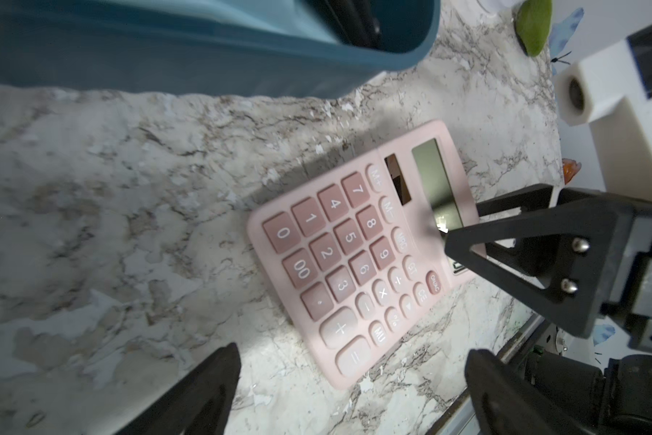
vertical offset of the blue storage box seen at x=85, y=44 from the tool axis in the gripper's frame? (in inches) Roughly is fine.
Up: 4 inches.
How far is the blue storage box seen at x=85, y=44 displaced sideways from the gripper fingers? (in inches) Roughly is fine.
Left: 3 inches.
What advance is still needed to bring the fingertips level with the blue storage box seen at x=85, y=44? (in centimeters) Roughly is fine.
2 centimeters.
